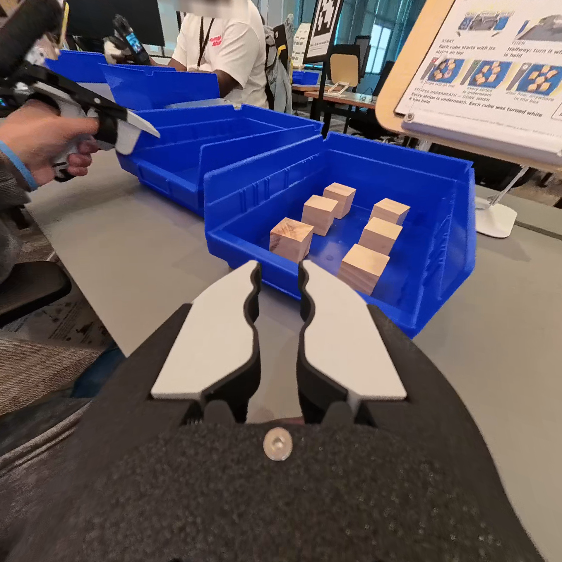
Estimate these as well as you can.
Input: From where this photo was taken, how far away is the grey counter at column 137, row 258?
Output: 0.274 m or so.
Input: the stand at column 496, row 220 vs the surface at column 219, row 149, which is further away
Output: Farther: the stand at column 496, row 220
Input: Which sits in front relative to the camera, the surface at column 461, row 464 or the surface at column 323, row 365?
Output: The surface at column 461, row 464 is the nearer one.
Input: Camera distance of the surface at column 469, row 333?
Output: The depth is 0.233 m.
